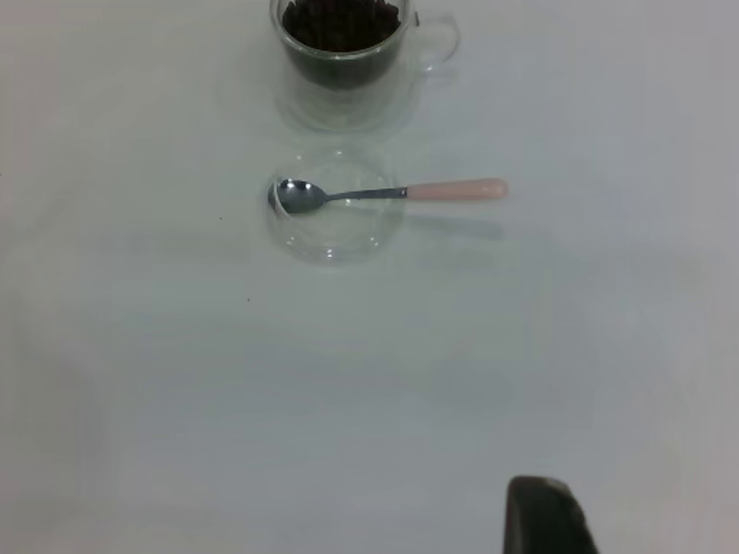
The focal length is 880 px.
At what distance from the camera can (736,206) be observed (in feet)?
1.832

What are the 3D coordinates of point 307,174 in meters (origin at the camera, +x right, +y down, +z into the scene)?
(-0.040, -0.066, 0.567)

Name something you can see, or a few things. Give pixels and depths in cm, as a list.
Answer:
- cup [341,29]: 54.6 cm

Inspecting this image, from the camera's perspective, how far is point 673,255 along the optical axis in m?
0.540

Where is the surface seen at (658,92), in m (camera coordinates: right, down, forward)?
(0.192, -0.123, 0.604)

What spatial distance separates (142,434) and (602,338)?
0.866 feet

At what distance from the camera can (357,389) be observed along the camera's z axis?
493mm

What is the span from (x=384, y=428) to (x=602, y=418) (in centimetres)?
11.8

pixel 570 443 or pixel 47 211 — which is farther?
pixel 47 211

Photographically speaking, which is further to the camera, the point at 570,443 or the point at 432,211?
the point at 432,211

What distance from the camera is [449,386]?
0.495 metres

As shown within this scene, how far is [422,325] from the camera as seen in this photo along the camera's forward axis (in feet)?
1.687

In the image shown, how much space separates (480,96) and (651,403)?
235 millimetres

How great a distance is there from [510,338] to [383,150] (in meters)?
0.154

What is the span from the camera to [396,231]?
1.795ft

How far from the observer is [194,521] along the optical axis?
455mm

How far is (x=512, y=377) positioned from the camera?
499 mm

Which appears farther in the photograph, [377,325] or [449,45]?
[449,45]
